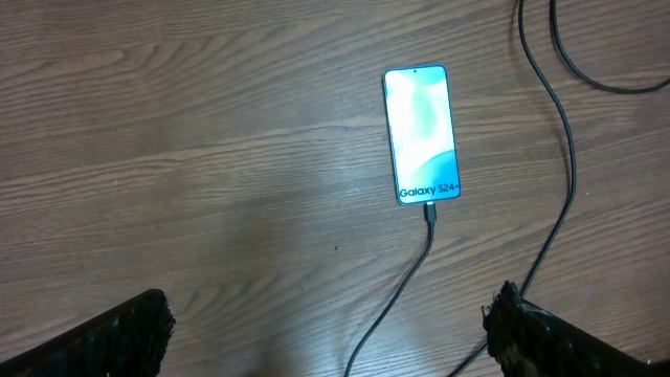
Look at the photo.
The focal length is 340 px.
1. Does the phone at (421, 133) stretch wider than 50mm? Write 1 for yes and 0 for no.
1
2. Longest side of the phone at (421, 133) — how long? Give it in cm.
~16cm
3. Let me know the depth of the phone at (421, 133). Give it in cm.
~40cm
